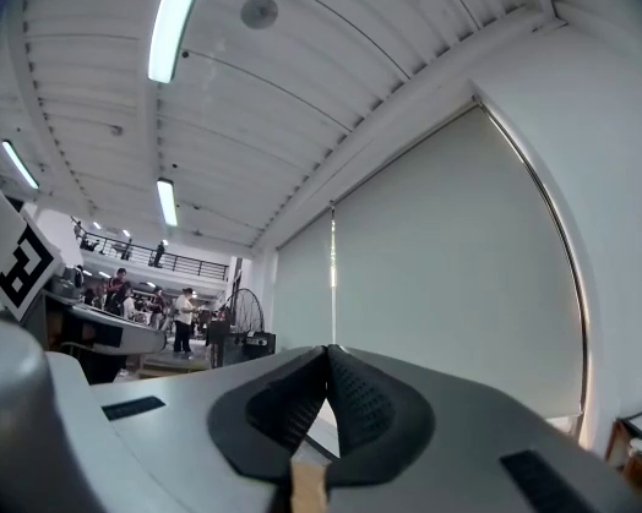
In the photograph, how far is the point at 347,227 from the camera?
6.639 ft

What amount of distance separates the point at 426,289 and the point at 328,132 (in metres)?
1.809

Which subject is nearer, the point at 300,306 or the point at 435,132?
the point at 435,132

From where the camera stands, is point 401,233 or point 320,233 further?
point 320,233

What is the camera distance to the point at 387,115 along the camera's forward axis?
133.3cm

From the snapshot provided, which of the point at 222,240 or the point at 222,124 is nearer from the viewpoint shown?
the point at 222,124

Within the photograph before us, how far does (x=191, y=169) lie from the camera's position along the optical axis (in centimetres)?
215.3

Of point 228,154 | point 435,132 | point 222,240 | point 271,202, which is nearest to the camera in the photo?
point 435,132

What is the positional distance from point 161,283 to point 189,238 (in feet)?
5.761

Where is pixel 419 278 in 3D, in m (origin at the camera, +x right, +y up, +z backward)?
(0.685, -0.157, -1.199)

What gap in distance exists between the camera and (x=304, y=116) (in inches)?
62.97

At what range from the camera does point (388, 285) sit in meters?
1.408

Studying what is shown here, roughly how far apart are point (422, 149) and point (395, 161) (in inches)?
11.68

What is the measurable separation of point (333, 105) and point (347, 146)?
0.435 meters

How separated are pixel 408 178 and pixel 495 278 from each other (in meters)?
1.054

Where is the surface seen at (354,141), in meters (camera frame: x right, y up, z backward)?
(0.336, 1.168, -1.679)

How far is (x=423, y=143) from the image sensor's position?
134.8 cm

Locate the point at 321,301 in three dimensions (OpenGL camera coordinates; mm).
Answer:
(6, -530, -2141)

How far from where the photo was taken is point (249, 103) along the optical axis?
56.12 inches

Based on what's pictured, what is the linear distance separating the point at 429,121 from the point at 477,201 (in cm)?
87.3

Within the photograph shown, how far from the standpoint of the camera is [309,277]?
2.509 m

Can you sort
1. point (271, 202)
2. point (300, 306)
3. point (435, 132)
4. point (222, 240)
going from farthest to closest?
point (222, 240) > point (271, 202) > point (300, 306) > point (435, 132)

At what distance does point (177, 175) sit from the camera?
221.8 cm
